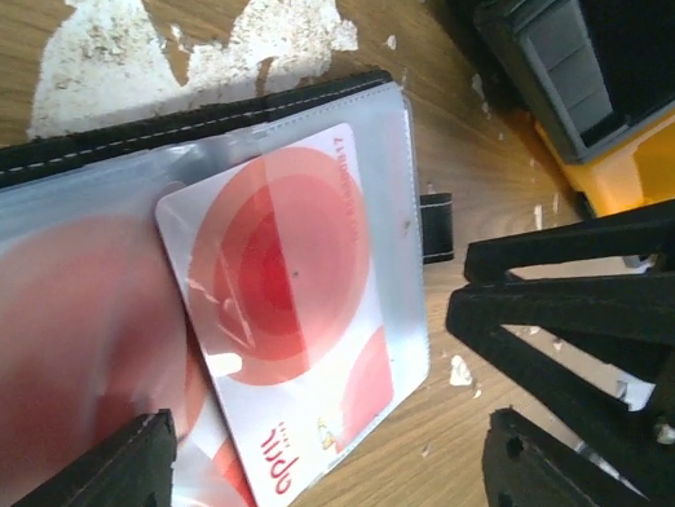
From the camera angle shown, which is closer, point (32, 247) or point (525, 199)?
point (32, 247)

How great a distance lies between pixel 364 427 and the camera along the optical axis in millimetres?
149

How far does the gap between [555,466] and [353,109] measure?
0.088 meters

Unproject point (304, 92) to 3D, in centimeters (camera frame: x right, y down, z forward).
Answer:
(-0.8, -3.9, 12.4)

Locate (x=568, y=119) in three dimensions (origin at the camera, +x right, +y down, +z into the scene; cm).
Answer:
(9.1, -5.3, 20.3)

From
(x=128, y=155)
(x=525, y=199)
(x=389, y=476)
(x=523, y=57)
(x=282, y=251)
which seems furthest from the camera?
(x=525, y=199)

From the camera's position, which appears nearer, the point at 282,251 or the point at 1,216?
the point at 1,216

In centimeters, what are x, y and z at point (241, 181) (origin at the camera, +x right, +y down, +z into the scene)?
(-2.0, -1.4, 10.2)

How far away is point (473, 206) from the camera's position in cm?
22.2

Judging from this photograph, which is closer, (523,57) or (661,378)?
(661,378)

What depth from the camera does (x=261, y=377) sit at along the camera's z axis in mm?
114

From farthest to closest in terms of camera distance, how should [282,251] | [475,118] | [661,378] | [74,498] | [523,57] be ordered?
1. [475,118]
2. [523,57]
3. [661,378]
4. [282,251]
5. [74,498]

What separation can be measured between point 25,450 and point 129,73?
6.7cm

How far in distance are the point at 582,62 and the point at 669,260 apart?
0.244 feet

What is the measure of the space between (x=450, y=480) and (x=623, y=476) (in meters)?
0.115

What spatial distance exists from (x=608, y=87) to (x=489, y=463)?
0.200m

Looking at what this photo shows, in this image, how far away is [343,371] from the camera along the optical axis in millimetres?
137

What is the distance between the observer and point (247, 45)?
4.46 inches

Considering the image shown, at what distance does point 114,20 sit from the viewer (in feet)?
0.291

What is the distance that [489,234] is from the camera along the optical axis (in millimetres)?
242

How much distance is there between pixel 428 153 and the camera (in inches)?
7.28

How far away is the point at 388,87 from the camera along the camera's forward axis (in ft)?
0.439

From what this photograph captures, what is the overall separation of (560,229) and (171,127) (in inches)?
5.12
